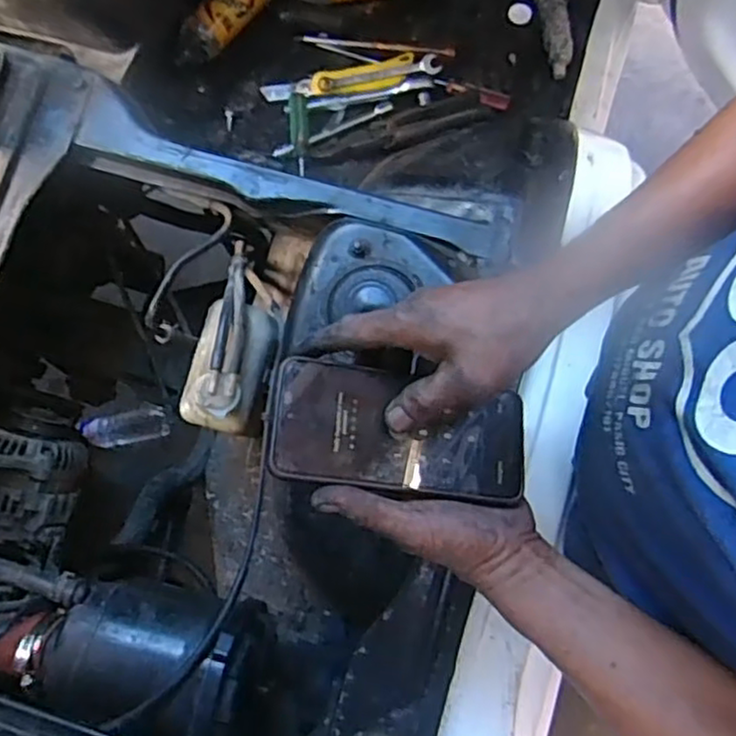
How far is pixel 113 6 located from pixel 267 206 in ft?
1.286

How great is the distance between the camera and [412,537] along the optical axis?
1.356 ft

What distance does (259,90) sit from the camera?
34.48 inches

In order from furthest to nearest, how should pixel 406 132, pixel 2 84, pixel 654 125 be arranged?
pixel 654 125 → pixel 406 132 → pixel 2 84

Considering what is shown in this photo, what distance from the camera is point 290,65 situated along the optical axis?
0.882m

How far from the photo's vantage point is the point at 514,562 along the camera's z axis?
0.428 metres

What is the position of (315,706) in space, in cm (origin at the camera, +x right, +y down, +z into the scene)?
(-5.6, 36.2, 73.7)

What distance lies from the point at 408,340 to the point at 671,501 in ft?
0.559

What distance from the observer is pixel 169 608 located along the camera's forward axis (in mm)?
664

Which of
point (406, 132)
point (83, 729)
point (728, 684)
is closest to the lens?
point (728, 684)

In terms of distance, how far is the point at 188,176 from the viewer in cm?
64.6

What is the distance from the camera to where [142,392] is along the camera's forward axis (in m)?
0.944

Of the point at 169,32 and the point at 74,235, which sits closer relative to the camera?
the point at 169,32

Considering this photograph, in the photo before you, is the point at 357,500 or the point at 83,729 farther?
the point at 83,729

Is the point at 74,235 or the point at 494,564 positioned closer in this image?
the point at 494,564

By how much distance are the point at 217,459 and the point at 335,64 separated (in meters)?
0.514

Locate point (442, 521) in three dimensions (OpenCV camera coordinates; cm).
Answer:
(4.6, 9.4, 42.1)

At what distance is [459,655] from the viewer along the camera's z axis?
22.08 inches

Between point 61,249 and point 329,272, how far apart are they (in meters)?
0.539

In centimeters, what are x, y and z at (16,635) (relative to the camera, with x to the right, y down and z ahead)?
(-32.8, 25.0, 64.2)

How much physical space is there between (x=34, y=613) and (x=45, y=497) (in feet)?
0.361

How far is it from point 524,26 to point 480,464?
26.79 inches

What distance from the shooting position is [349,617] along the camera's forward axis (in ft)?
2.455
